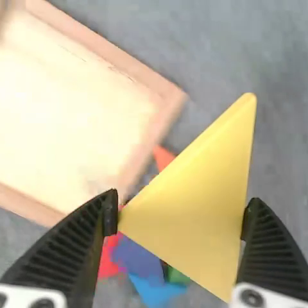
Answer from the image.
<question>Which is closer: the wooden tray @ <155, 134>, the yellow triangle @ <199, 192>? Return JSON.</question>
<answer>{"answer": "yellow triangle"}</answer>
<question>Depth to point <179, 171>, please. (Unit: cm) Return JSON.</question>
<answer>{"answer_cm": 10.6}</answer>
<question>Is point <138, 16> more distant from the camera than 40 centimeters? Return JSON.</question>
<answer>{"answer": false}</answer>
